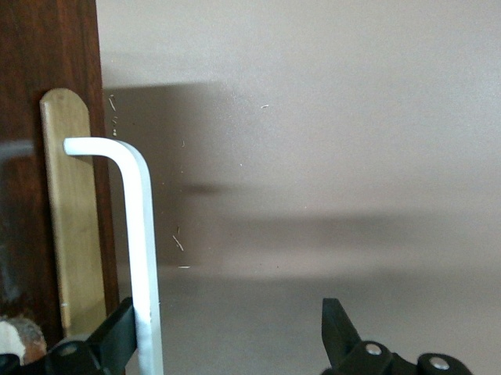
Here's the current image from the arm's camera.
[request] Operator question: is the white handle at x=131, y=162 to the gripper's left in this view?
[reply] Yes
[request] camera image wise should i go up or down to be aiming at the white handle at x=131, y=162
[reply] Up, toward the white handle at x=131, y=162.
